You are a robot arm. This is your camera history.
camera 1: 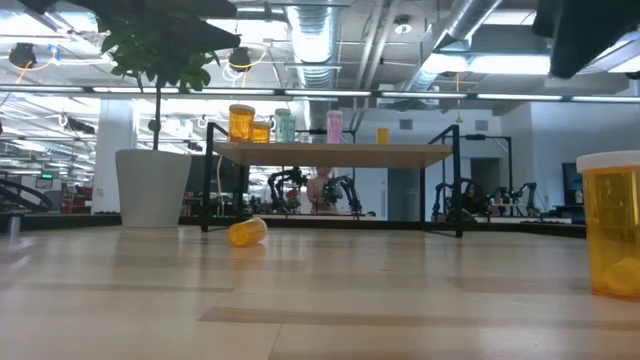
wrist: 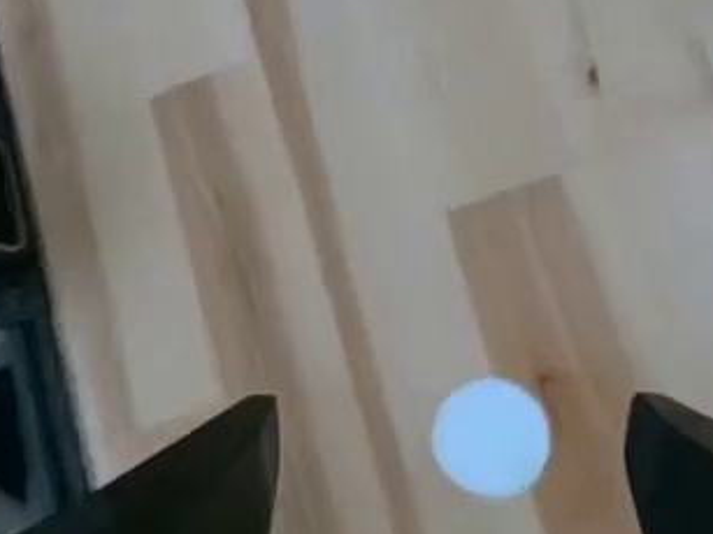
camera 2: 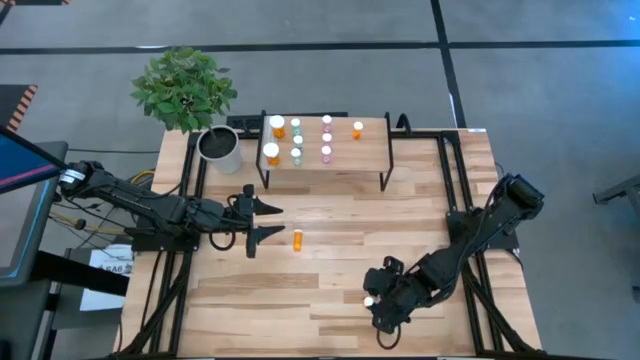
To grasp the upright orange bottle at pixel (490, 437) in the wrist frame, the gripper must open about 28 millimeters.
